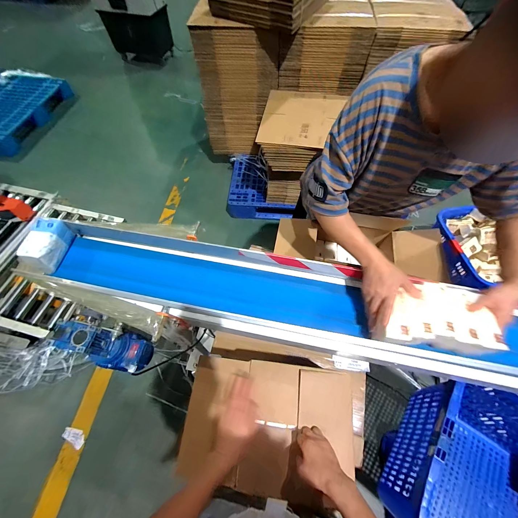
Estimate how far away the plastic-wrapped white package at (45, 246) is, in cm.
63.9
